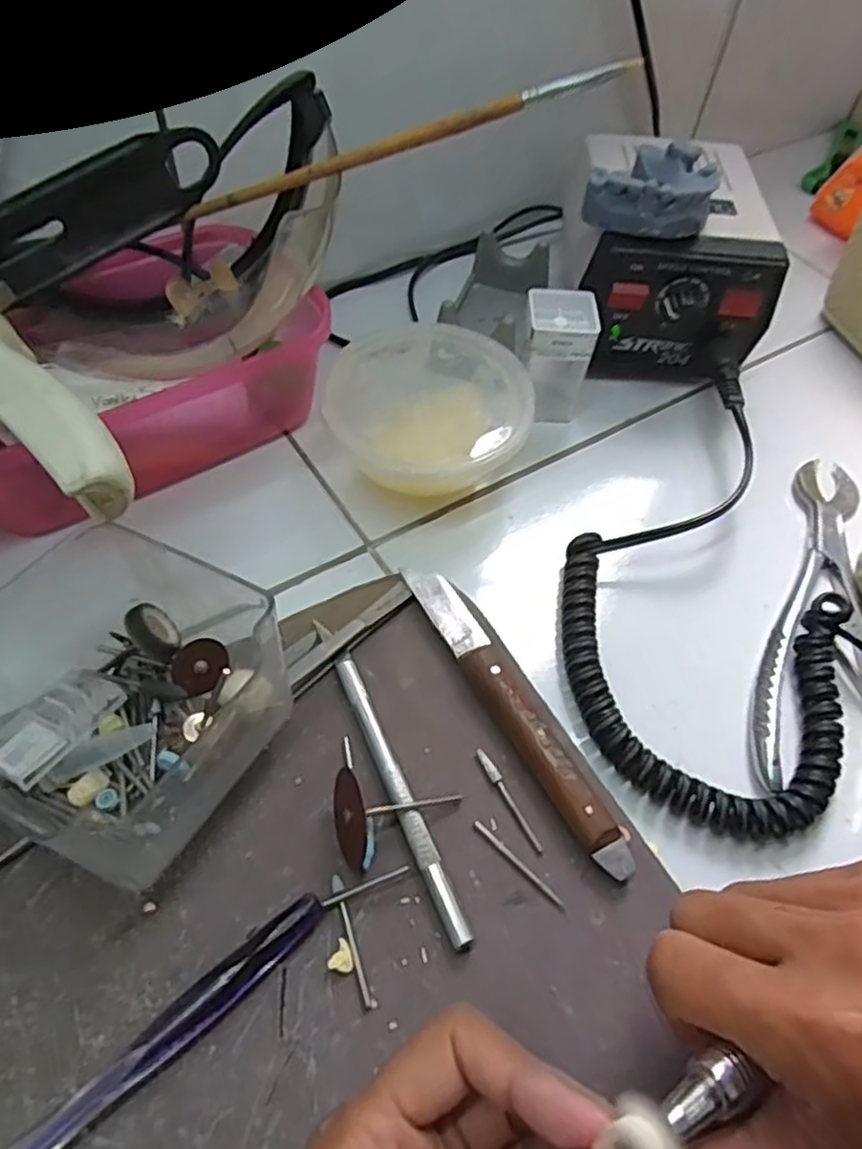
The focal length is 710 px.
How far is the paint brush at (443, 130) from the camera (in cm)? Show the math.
Edges: (188, 214), (641, 63)
True size across the line of sight ≈ 19.5 cm
Size in the image = √((641 − 188)² + (214 − 63)²) = 478 px
Distance = focal length × true size / size in the image = 710 × 19.5 / 478 = 29.0 cm
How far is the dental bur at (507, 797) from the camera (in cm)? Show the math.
Edges: (477, 749), (541, 854)
True size across the line of sight ≈ 4.7 cm
Size in the image = √((541 − 477)² + (854 − 749)²) = 123 px
Distance = focal length × true size / size in the image = 710 × 4.7 / 123 = 27.1 cm
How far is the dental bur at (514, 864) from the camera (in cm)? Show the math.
Edges: (474, 822), (564, 909)
True size across the line of sight ≈ 4.6 cm
Size in the image = √((564 − 474)² + (909 − 822)²) = 125 px
Distance = focal length × true size / size in the image = 710 × 4.6 / 125 = 26.1 cm
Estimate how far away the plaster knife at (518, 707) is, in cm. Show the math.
Edges: (422, 572), (628, 878)
True size across the line of sight ≈ 15.1 cm
Size in the image = √((628 − 422)² + (878 − 572)²) = 369 px
Distance = focal length × true size / size in the image = 710 × 15.1 / 369 = 29.1 cm
